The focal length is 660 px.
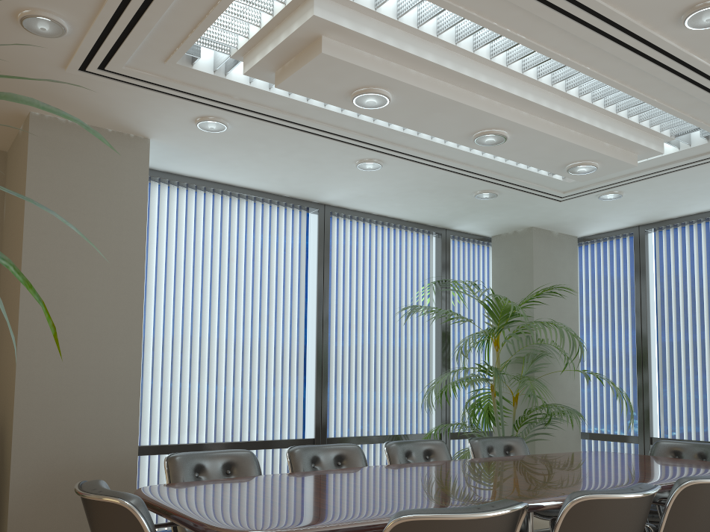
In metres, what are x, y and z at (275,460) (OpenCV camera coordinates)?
(-0.73, 1.78, 5.88)

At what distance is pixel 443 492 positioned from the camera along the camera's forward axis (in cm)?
321

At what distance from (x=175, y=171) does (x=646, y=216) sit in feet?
15.2

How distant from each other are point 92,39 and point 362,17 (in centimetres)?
140

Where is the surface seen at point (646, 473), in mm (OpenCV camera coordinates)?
(1826, 1298, 4028)

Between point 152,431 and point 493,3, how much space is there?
4.03 metres

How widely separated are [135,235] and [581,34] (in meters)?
3.11

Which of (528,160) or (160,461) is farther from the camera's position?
(160,461)

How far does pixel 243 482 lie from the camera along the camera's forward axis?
11.3 ft

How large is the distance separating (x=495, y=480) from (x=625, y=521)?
1066mm

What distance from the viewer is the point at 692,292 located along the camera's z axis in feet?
22.2

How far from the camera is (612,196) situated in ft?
19.9

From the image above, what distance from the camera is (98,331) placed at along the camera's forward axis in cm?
444

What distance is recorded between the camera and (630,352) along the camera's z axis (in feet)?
23.5

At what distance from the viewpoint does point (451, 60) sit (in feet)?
11.8

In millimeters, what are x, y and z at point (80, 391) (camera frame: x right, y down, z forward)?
(-1827, 832, 4309)

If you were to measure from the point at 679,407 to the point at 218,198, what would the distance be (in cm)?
505

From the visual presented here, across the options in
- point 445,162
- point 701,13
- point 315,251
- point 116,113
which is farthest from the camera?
point 315,251

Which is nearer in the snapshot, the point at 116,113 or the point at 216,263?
the point at 116,113

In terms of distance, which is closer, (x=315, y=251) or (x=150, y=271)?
(x=150, y=271)

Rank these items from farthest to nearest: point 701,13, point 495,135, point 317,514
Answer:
point 495,135 → point 701,13 → point 317,514

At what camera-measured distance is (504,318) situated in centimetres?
644

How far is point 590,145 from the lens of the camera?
4.47m
